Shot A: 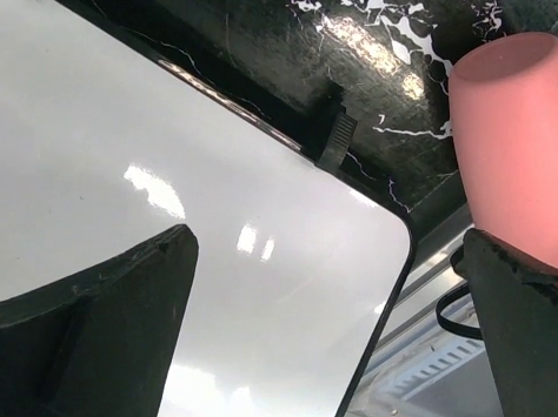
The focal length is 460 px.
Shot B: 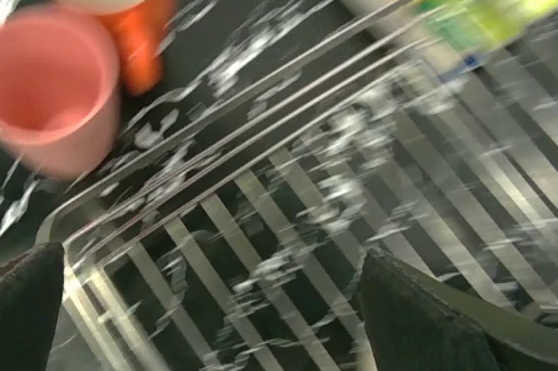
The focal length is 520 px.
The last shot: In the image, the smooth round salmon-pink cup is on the left.
